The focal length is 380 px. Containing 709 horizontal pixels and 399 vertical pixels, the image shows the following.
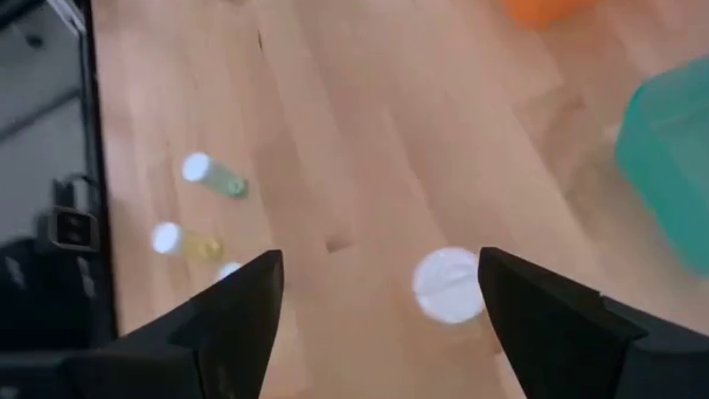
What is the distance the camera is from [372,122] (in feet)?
1.171

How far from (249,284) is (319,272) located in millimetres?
255

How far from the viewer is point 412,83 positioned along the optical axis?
0.355 meters

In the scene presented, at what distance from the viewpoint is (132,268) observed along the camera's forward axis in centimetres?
39.8

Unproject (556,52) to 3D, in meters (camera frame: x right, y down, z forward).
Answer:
(0.171, -0.124, 0.321)

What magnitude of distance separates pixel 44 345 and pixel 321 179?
0.327 m

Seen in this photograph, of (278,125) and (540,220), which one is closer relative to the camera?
(540,220)

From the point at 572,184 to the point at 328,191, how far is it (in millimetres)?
200

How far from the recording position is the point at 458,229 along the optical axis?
30.5 centimetres

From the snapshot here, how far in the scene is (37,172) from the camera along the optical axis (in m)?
0.488

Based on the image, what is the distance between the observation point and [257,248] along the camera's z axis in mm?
357

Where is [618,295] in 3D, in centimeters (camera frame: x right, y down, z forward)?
(18.1, 6.6, 26.0)

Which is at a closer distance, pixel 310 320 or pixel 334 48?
pixel 310 320

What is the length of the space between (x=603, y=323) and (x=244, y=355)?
0.217 ft

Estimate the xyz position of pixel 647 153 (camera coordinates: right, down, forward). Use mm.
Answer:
(183, -28, 236)

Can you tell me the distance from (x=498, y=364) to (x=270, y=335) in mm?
232

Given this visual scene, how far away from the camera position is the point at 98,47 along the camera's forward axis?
1.735 ft

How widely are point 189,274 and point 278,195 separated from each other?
119mm

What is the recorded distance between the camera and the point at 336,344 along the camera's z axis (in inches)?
12.19

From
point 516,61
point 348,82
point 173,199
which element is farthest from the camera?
point 173,199

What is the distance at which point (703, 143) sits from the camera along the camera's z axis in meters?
0.267

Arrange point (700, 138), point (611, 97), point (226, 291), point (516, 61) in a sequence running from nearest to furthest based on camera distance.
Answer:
point (226, 291) < point (700, 138) < point (611, 97) < point (516, 61)

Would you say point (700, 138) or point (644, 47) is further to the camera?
point (644, 47)
